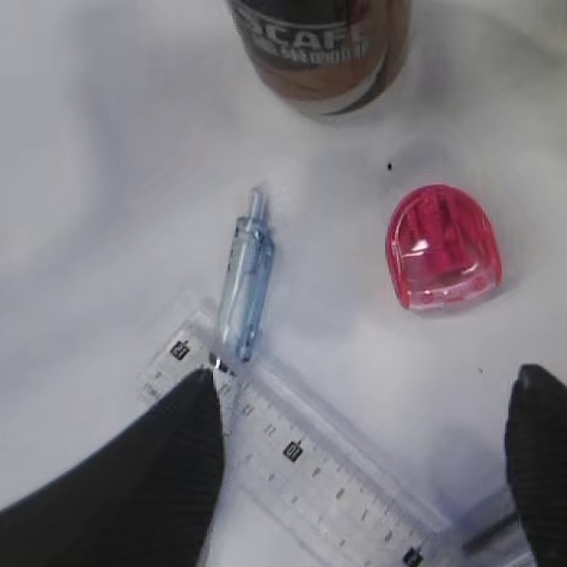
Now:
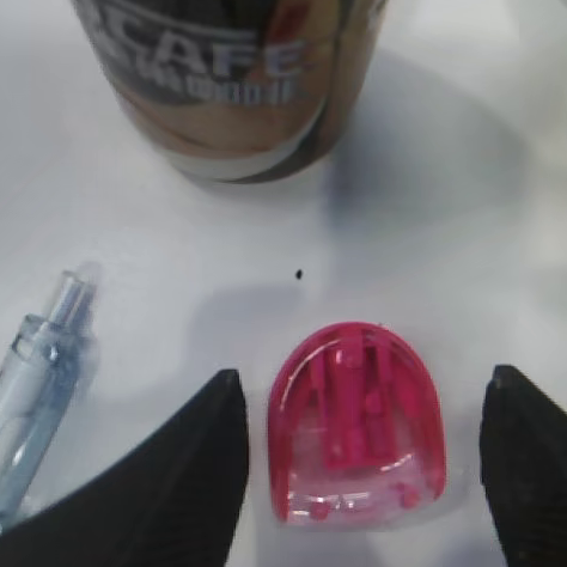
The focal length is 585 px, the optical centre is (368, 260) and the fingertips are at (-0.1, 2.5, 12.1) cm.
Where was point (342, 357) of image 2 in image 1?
[425, 208]
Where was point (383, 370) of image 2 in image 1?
[452, 213]
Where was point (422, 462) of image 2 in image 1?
[485, 263]
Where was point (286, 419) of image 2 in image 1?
[399, 249]
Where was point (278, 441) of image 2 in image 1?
[396, 263]
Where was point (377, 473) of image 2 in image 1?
[459, 274]
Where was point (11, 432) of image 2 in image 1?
[246, 282]
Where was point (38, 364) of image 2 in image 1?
[252, 243]
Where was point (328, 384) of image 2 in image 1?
[420, 226]
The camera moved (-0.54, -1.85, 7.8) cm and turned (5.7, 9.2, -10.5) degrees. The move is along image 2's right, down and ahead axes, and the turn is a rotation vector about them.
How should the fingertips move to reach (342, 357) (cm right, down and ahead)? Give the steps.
In image 1: (425, 208)
Lens distortion: small
Corrected for the turn = (425, 208) rotated by (-5.7, -9.2, 10.5) degrees = (334, 269)
Disparity in y = 269 - 357 = -88 px
Pixels from centre = 269 - 260 = 9 px
Depth = (focal length × move down - pixels from centre × move ahead) / disparity = (585 × (-1.85) - 9 × 7.8) / (-88) = (-1082.25 - 70.2) / (-88) = -1152.45 / (-88) = 13.1 cm
Right of the camera = (x - centre x) × depth / focal length = (342 - 368) × 13.1 / 585 = -0.6 cm
Down from the camera = (y - centre y) × depth / focal length = (357 - 260) × 13.1 / 585 = 2.2 cm
Offset = (right, down, depth) - fingertips = (-0.6, 2.2, 13.1) - (-0.1, 2.5, 12.1) = (-0.5, -0.3, 1.0) cm
Is that point where the fingertips would close? maybe
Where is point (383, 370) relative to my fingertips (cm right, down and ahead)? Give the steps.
In image 1: (452, 213)
Lens distortion: small
Corrected for the turn = (452, 213) rotated by (-5.7, -9.2, 10.5) degrees = (360, 279)
Disparity in y = 279 - 370 = -91 px
Pixels from centre = 279 - 260 = 19 px
Depth = (focal length × move down - pixels from centre × move ahead) / disparity = (585 × (-1.85) - 19 × 7.8) / (-91) = (-1082.25 - 148.2) / (-91) = -1230.45 / (-91) = 13.5 cm
Right of the camera = (x - centre x) × depth / focal length = (383 - 368) × 13.5 / 585 = 0.3 cm
Down from the camera = (y - centre y) × depth / focal length = (370 - 260) × 13.5 / 585 = 2.5 cm
Offset = (right, down, depth) - fingertips = (0.3, 2.5, 13.5) - (-0.1, 2.5, 12.1) = (0.4, 0.0, 1.4) cm
Is that point where the fingertips would close? maybe
